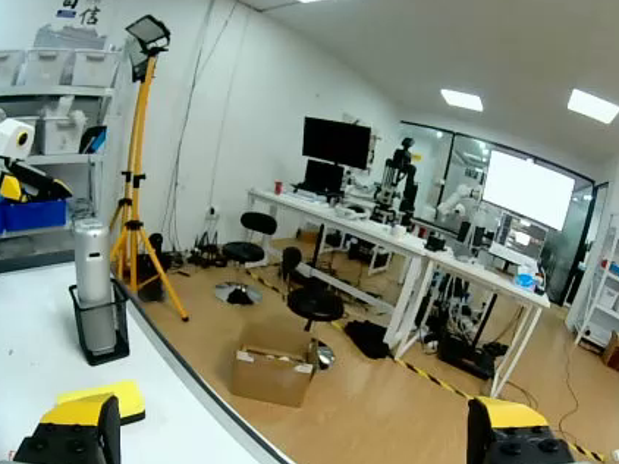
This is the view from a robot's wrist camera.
Measured from the camera, point column 467, row 87 sits behind point column 266, row 193 by 97 cm.
The camera is separated from point column 502, row 72 by 263 cm.
Between point column 389, row 35 and point column 266, row 193, the distance is 221 cm.
The additional distance from the camera to point column 420, row 146, beyond point column 339, row 112, is 134 cm.
